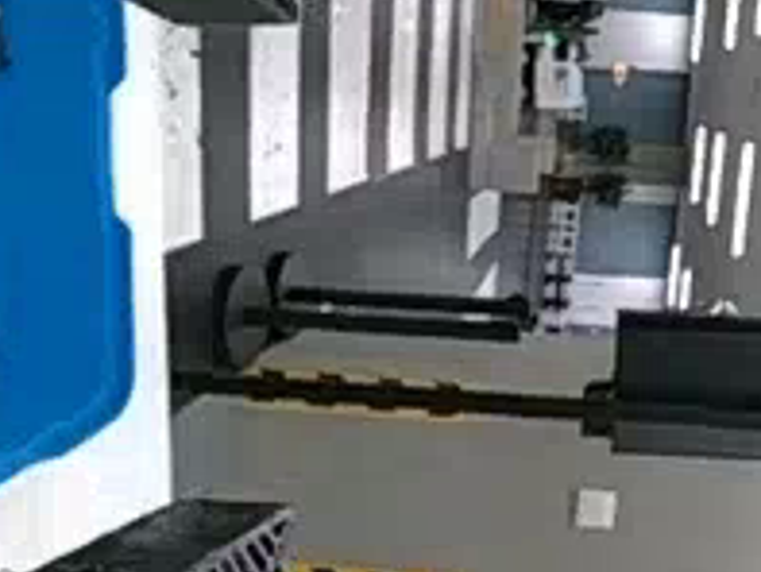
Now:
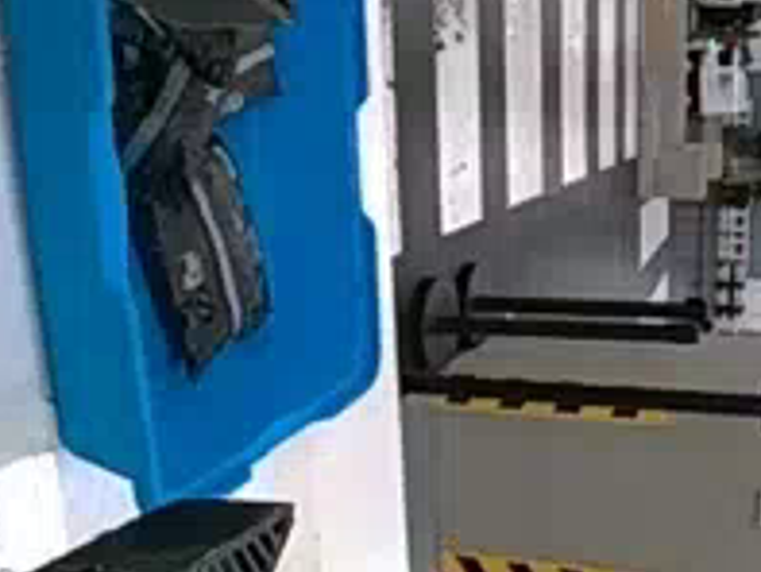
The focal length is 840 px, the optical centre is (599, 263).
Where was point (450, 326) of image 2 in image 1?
[259, 318]
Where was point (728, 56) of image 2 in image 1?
[564, 51]
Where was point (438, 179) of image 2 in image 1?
[249, 161]
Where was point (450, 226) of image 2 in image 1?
[260, 211]
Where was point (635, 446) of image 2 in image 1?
[453, 447]
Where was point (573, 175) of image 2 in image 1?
[400, 163]
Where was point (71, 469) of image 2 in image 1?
out of view
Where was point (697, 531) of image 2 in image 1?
[512, 531]
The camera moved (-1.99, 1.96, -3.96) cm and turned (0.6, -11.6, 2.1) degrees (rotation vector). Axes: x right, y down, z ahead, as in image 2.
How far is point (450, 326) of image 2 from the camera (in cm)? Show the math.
In image 1: (259, 318)
Lens distortion: small
With the camera's turn undone = (259, 318) rotated by (-0.6, 11.6, -2.1) degrees = (446, 332)
Disparity in y = 332 - 326 = 6 px, too small to triangulate
Depth by eye ≈ 280.4 cm
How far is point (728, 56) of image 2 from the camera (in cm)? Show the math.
In image 1: (564, 51)
Lens distortion: small
With the camera's turn undone = (564, 51) rotated by (-0.6, 11.6, -2.1) degrees = (727, 56)
Disparity in x = 727 - 728 = -1 px, too small to triangulate
Depth by eye ≈ 1005.5 cm
